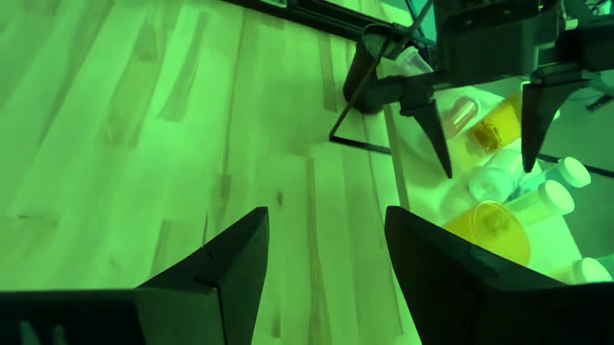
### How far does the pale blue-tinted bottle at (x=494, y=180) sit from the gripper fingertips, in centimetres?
Looks like 22.5 cm.

